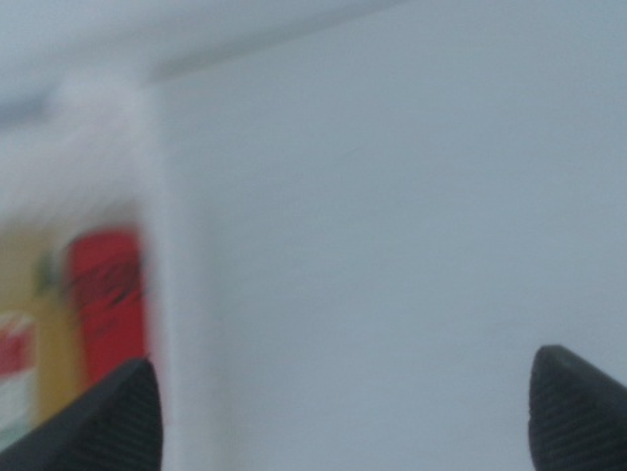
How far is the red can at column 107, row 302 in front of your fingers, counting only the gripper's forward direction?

Around 26.5 cm

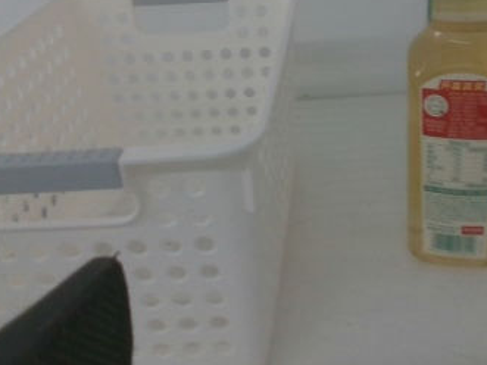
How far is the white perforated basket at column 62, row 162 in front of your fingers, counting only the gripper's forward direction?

Around 13.4 cm

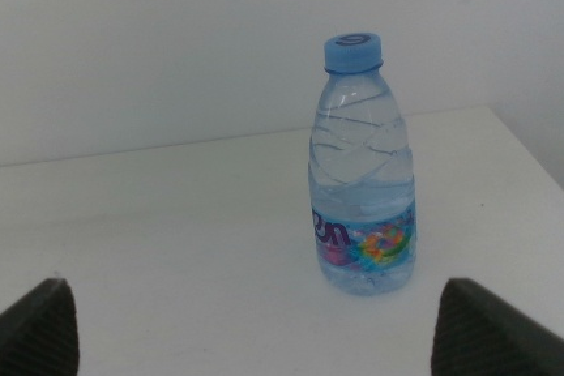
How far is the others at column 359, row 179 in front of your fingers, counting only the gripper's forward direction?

Around 21.1 cm

